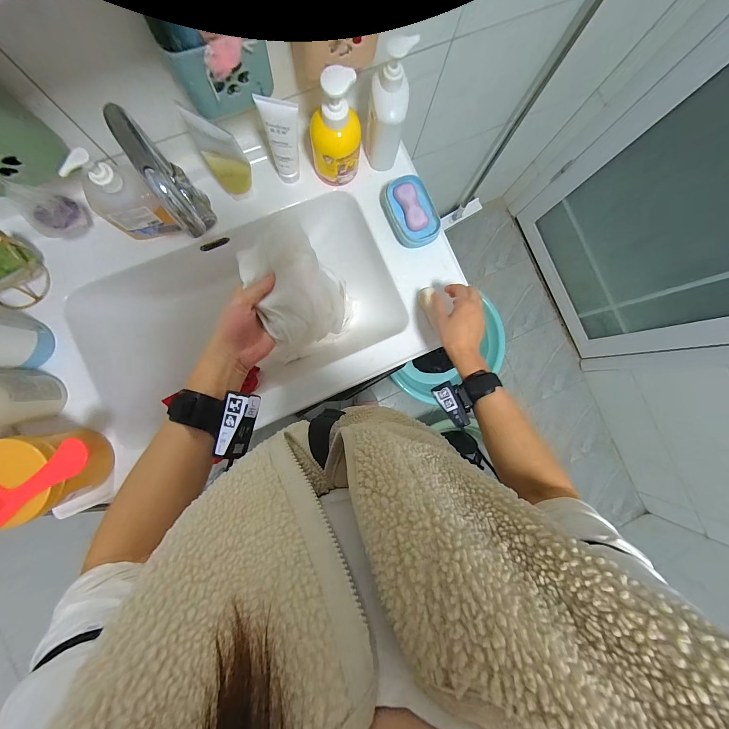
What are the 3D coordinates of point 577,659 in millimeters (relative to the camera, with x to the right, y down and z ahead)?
(94, 130, 141)

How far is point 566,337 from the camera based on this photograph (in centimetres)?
143.5

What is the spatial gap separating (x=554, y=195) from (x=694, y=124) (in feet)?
1.38

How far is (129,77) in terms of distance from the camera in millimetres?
427

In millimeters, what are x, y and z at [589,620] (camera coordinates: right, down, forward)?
(110, 125, 156)

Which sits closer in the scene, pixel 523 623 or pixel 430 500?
pixel 523 623

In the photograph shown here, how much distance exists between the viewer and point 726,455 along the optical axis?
1018 millimetres

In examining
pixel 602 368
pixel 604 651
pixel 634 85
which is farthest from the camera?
pixel 602 368

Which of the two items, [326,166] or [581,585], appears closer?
[581,585]

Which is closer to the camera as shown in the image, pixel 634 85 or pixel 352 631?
pixel 352 631

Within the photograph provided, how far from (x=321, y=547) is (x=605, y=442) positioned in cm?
165.6

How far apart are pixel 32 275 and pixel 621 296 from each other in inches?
63.15

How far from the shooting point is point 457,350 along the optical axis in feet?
1.55

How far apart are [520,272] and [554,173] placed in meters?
0.39

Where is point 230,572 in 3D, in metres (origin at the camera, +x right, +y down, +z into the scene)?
(-0.083, 0.129, 0.197)

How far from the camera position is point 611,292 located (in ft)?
3.87

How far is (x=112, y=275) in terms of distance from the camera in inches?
23.20

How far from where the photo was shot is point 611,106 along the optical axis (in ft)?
3.04

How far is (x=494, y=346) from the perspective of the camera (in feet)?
4.13

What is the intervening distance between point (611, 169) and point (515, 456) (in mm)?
1144

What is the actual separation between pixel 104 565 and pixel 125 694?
0.513ft

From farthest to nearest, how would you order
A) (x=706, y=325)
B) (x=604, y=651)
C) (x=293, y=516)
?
(x=706, y=325)
(x=293, y=516)
(x=604, y=651)

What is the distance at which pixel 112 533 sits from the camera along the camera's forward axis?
276 mm
